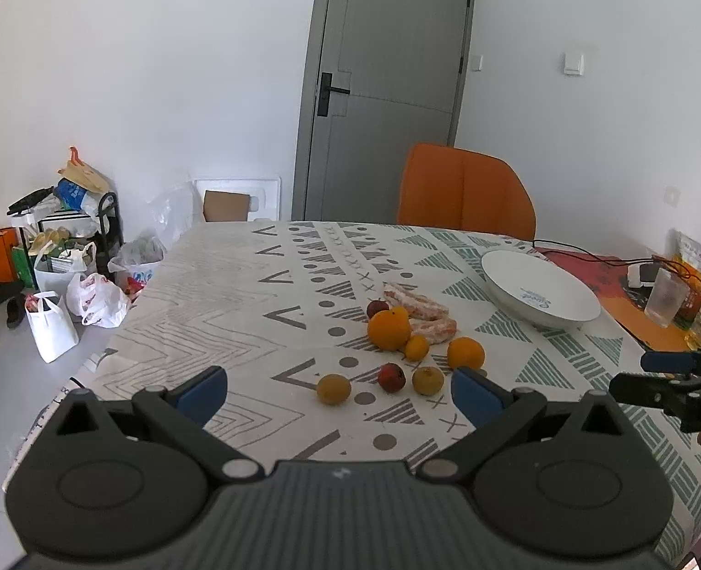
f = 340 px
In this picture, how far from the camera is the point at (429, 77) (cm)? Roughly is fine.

~159 centimetres

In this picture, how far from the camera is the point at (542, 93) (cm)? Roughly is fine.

~109 centimetres

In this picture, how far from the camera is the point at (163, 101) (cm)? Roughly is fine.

~135 centimetres

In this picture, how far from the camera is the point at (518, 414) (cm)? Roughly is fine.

~8 centimetres

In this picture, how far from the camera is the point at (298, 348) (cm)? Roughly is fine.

~32 centimetres

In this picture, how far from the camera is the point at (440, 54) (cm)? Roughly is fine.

~153 centimetres

